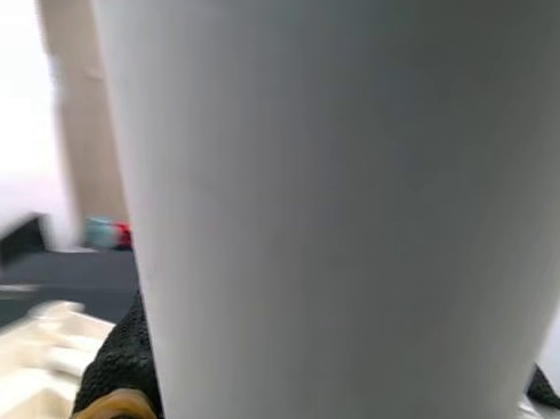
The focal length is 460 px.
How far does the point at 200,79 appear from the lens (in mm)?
44

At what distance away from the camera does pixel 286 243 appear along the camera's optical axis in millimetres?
48

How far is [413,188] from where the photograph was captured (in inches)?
1.76

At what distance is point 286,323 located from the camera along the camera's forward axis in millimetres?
52

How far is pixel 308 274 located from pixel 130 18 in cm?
3.2

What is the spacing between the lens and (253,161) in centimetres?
4.5

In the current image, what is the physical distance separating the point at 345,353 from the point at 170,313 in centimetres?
2.3

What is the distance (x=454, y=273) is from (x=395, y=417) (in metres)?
0.021

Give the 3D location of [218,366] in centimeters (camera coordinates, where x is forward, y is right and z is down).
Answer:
(5.7, -0.8, 2.0)

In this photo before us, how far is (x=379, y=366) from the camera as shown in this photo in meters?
0.053

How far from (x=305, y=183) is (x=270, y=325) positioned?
0.017m

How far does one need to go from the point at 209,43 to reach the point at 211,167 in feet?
0.040

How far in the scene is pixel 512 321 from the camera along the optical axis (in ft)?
0.180

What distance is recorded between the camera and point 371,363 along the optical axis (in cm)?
5.3

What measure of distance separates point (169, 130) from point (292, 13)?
0.057 feet

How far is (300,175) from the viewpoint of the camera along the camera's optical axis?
45 millimetres

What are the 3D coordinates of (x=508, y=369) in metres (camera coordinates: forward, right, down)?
(0.059, 0.029, 0.020)

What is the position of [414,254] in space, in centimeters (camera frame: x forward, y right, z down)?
(4.8, 1.4, 0.5)
